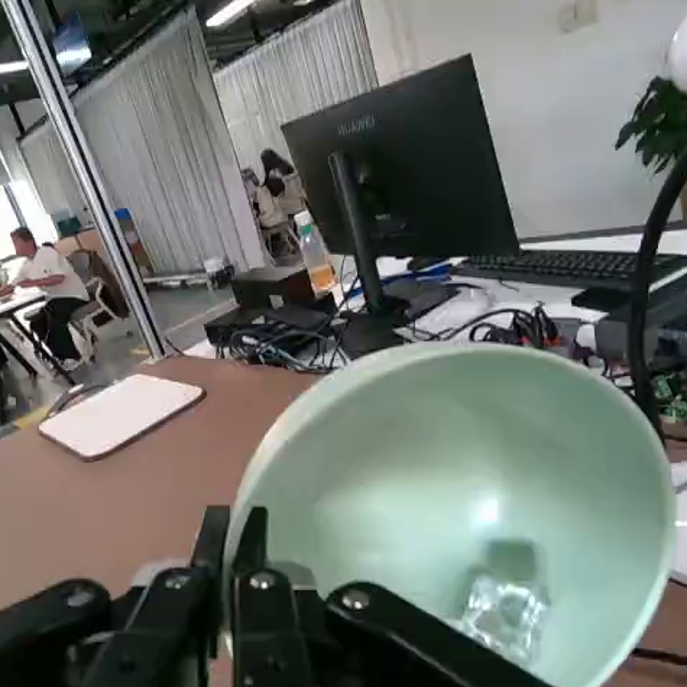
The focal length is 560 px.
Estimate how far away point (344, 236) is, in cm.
113.8
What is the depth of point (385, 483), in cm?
17.9
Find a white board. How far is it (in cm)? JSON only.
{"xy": [112, 418], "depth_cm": 103.1}
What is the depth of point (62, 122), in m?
1.175
